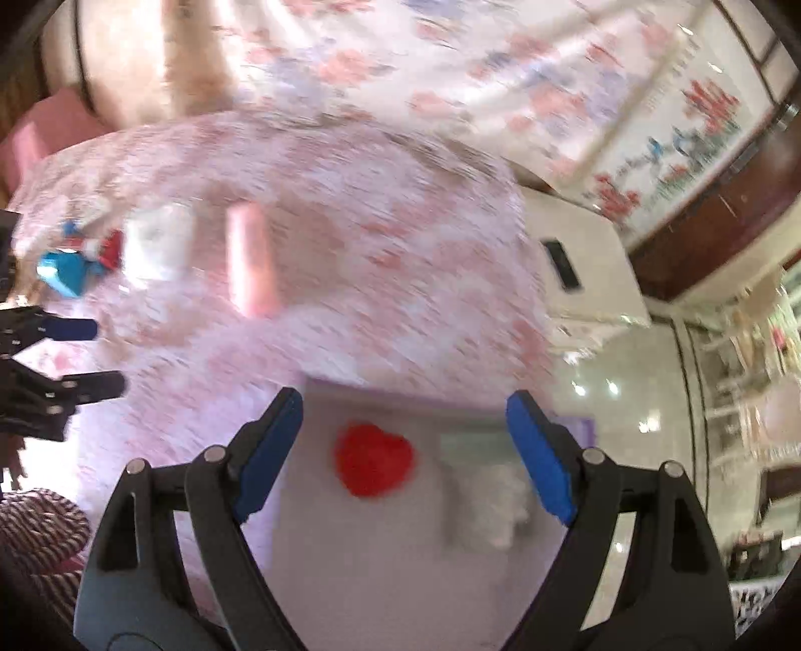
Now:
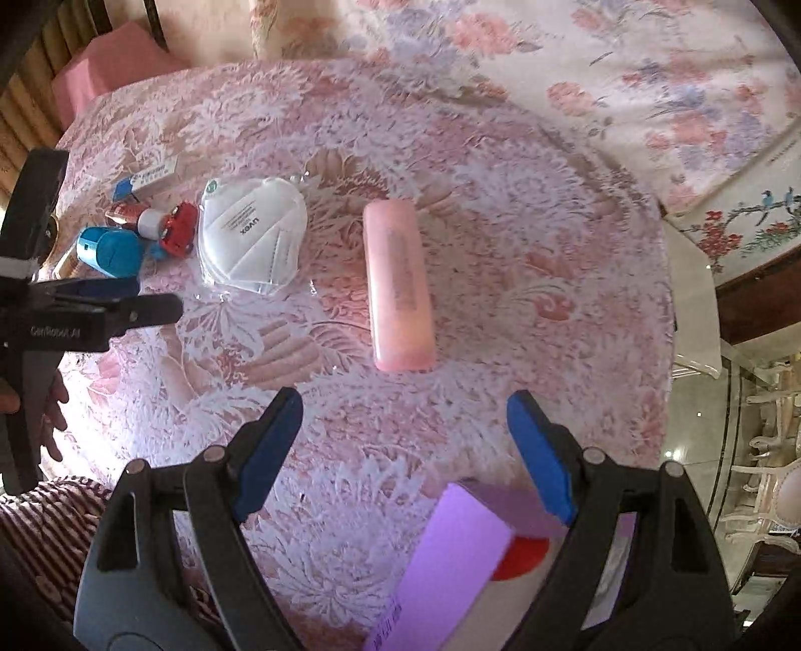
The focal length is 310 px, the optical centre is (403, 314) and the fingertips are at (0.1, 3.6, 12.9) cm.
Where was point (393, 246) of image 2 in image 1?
[247, 231]
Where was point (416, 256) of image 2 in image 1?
[263, 234]
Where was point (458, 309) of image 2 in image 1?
[303, 270]
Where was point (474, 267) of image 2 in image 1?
[316, 239]
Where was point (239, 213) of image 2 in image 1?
[150, 229]
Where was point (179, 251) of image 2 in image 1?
[111, 264]
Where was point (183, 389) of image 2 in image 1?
[113, 361]
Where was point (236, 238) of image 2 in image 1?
[148, 245]
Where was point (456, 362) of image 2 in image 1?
[302, 307]
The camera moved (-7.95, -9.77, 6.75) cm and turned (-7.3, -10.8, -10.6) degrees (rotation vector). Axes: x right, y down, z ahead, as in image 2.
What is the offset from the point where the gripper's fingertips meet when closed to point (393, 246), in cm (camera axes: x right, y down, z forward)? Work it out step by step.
Same point in image 1: (247, 231)
Lens distortion: too large to triangulate
Estimated depth ≈ 23.0 cm
Right of the camera = (x − centre x) × depth ÷ focal length = (393 − 403) × 23.0 ÷ 310 = -0.7 cm
Down from the camera = (y − centre y) × depth ÷ focal length = (246 − 314) × 23.0 ÷ 310 = -5.0 cm
From the fingertips = (right, down, depth) − fingertips = (-0.7, -5.0, 23.0) − (0.1, 3.6, 12.9) = (-0.8, -8.6, 10.1) cm
Is that point where the fingertips would close? no
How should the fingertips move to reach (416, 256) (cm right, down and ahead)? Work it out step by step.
Same point in image 1: (263, 234)
Lens distortion: too large to triangulate
Estimated depth ≈ 23.0 cm
Right of the camera = (x − centre x) × depth ÷ focal length = (416 − 403) × 23.0 ÷ 310 = 1.0 cm
Down from the camera = (y − centre y) × depth ÷ focal length = (256 − 314) × 23.0 ÷ 310 = -4.3 cm
From the fingertips = (right, down, depth) − fingertips = (1.0, -4.3, 23.0) − (0.1, 3.6, 12.9) = (0.9, -7.9, 10.1) cm
Is that point where the fingertips would close? no
